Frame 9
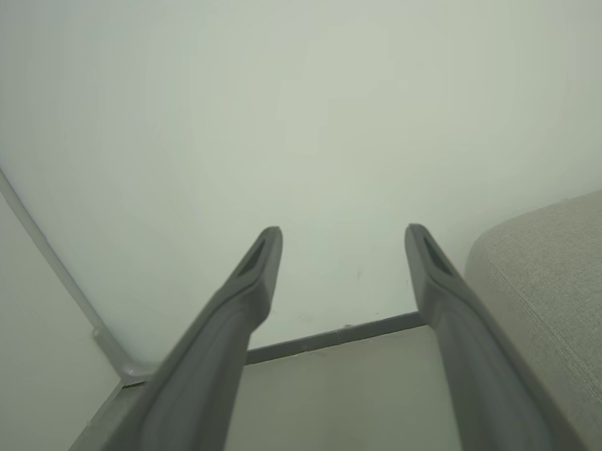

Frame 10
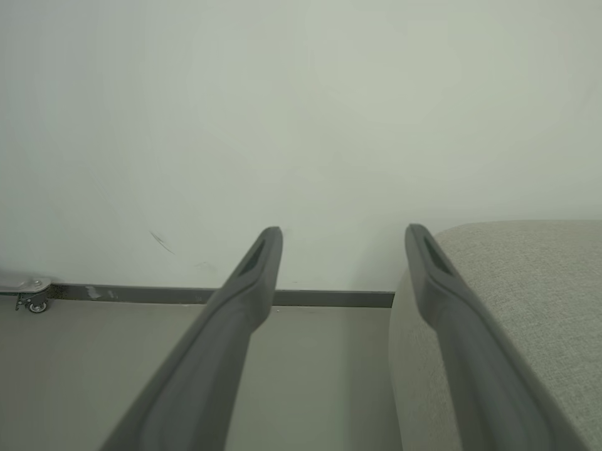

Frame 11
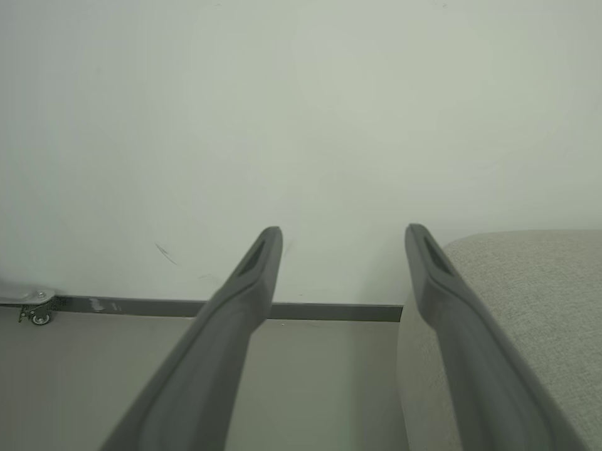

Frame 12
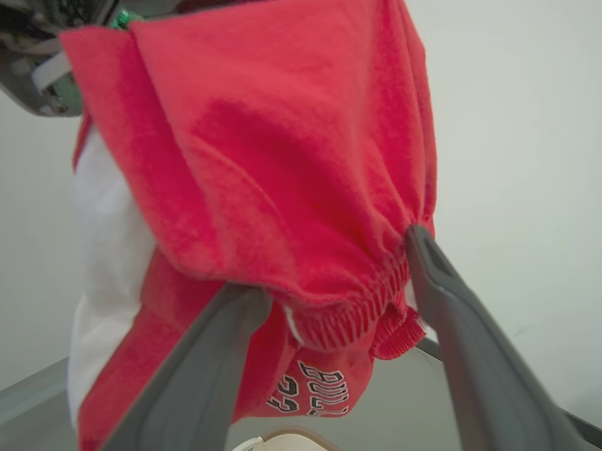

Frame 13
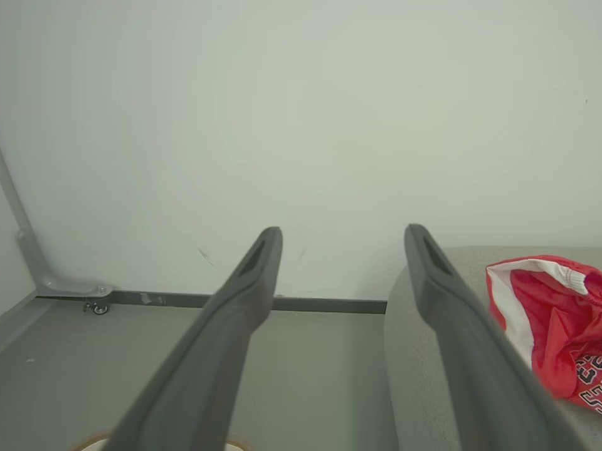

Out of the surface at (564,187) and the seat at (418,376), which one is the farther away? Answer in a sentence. Comparing the surface at (564,187) with the seat at (418,376), the object at greater depth is the surface at (564,187).
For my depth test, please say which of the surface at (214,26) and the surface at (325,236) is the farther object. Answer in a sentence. As for the surface at (214,26) and the surface at (325,236), the farther away is the surface at (325,236).
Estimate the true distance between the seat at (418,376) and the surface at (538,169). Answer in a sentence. The straight-line distance between the seat at (418,376) and the surface at (538,169) is 54.4 centimetres.
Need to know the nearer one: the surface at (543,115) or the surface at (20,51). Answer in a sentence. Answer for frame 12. The nearer to the camera, of the surface at (543,115) and the surface at (20,51), is the surface at (20,51).
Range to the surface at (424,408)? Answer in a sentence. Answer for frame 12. The surface at (424,408) lies at roughly 68.5 centimetres from the camera.
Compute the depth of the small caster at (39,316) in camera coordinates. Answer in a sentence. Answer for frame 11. The small caster at (39,316) is at a depth of 74.6 centimetres.
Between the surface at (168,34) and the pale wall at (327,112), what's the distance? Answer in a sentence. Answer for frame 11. The actual distance between the surface at (168,34) and the pale wall at (327,112) is close to 26.8 centimetres.
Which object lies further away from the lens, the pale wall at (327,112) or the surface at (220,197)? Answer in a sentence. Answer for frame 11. Depth comparison of the pale wall at (327,112) and the surface at (220,197): the farther is the surface at (220,197).
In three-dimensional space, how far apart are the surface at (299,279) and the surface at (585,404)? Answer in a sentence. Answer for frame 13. A straight line from the surface at (299,279) to the surface at (585,404) would be 68.3 centimetres long.
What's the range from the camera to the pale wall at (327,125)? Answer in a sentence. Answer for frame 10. The pale wall at (327,125) has a depth from the camera of 53.9 centimetres.
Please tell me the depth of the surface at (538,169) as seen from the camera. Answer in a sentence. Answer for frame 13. The distance between the lens and the surface at (538,169) is 63.9 centimetres.
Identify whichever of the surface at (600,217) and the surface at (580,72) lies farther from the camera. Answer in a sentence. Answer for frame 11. Of the surface at (600,217) and the surface at (580,72), the one with the larger depth is the surface at (600,217).
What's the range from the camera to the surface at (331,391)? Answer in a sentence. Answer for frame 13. The surface at (331,391) is at a depth of 67.9 centimetres.
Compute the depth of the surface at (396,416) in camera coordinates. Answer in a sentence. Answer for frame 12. The image puts the surface at (396,416) at a depth of 66.7 centimetres.
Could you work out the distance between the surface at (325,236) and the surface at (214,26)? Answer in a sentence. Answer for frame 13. The distance from the surface at (325,236) to the surface at (214,26) is 49.6 centimetres.
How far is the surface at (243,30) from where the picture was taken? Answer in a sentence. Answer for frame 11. Looking through the camera, the surface at (243,30) is about 48.8 centimetres away.
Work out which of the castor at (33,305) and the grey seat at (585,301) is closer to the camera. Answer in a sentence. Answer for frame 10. When the castor at (33,305) and the grey seat at (585,301) are compared by distance to the camera, the closer is the grey seat.
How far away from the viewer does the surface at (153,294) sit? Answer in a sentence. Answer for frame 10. From where the picture was taken, the surface at (153,294) is about 77.4 centimetres away.
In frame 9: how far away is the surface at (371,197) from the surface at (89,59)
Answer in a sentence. The vector from the surface at (89,59) to the surface at (371,197) has a length of 65.0 centimetres.
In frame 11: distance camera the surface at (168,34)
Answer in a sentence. The distance from the camera to the surface at (168,34) is 50.7 centimetres.
